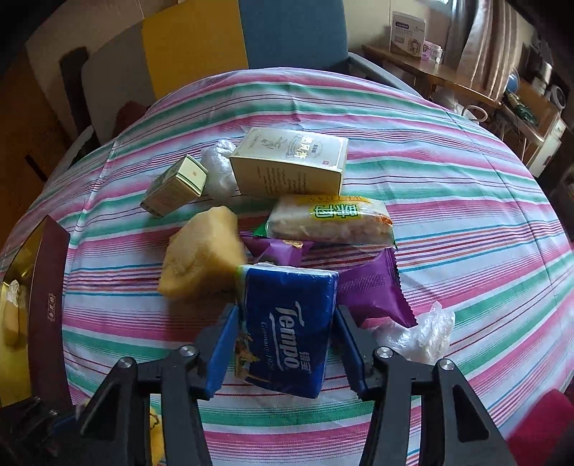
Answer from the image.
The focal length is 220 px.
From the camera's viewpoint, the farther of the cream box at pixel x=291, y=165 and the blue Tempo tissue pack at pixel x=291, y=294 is the cream box.
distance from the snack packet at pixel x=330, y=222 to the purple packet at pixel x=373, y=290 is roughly 5.6 centimetres
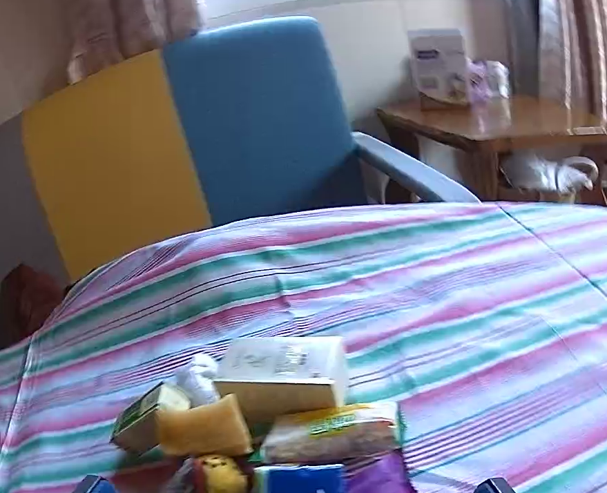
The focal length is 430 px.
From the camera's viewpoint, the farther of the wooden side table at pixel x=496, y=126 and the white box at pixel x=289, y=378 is the wooden side table.
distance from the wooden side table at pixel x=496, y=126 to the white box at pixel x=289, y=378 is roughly 88.7 centimetres
